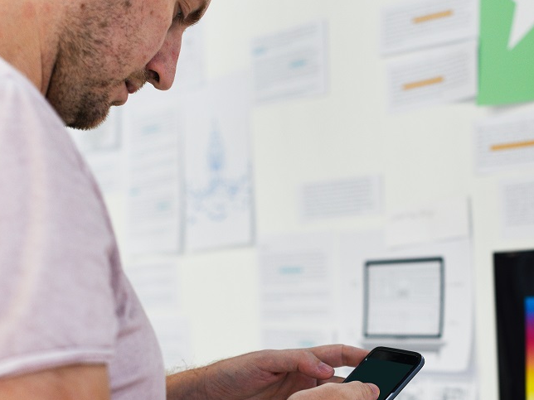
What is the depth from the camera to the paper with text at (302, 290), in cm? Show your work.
Edges: (297, 234), (297, 347)
Real size parallel to the image plane ≈ 18.7 cm
Apparent size = 347 - 234 = 113 px
Focal length ≈ 720 px
Distance = focal length * real size / apparent size = 720 * 18.7 / 113 = 119.2 cm
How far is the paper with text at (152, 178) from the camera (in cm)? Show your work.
Edges: (155, 105), (155, 254)
Real size parallel to the image plane ≈ 28.3 cm
Apparent size = 254 - 105 = 149 px
Distance = focal length * real size / apparent size = 720 * 28.3 / 149 = 136.8 cm
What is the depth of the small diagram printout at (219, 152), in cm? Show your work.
Edges: (217, 79), (221, 249)
Real size parallel to the image plane ≈ 30.1 cm
Apparent size = sqrt((221 - 217)^2 + (249 - 79)^2) = 170 px
Distance = focal length * real size / apparent size = 720 * 30.1 / 170 = 127.5 cm
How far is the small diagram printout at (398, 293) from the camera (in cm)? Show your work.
Edges: (428, 243), (429, 372)
Real size parallel to the image plane ≈ 19.2 cm
Apparent size = sqrt((429 - 428)^2 + (372 - 243)^2) = 129 px
Distance = focal length * real size / apparent size = 720 * 19.2 / 129 = 107.2 cm
